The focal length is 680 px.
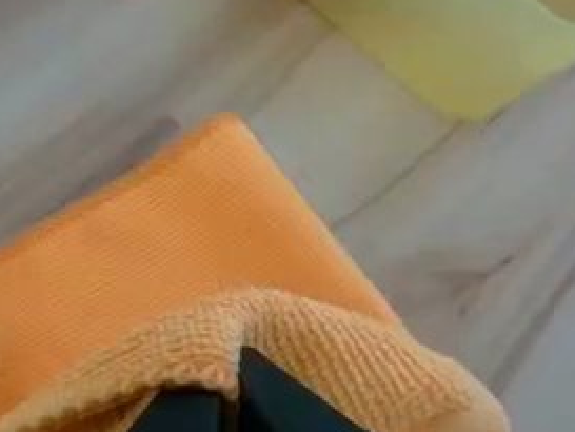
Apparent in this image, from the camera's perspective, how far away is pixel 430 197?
0.27m

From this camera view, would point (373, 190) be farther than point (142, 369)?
Yes

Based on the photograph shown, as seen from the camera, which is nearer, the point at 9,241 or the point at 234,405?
the point at 234,405

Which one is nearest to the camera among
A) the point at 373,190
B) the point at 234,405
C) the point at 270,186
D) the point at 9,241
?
the point at 234,405

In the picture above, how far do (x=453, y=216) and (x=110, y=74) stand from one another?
0.14m

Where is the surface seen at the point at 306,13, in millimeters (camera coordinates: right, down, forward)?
(6, -81, 288)

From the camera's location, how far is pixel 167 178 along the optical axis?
22.8 centimetres

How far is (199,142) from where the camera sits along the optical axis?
23.7cm

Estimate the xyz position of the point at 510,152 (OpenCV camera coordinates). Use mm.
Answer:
(85, -24, 292)

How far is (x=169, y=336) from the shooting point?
0.321 feet

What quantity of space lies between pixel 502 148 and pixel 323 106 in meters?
0.07

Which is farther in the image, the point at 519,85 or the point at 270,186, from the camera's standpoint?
the point at 519,85

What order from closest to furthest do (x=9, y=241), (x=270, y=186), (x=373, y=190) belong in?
(x=9, y=241) → (x=270, y=186) → (x=373, y=190)

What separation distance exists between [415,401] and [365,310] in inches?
4.16

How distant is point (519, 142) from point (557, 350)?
3.35 inches

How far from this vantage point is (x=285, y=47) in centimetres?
27.8

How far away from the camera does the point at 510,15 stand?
24.0cm

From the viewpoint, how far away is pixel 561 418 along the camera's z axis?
0.816ft

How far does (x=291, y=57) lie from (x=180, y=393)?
0.21 metres

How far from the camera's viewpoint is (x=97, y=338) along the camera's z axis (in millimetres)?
198

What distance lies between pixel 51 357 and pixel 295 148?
119mm

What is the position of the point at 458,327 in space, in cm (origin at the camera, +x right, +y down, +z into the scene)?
(5.8, 3.9, 25.1)

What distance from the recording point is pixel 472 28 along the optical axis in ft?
0.83
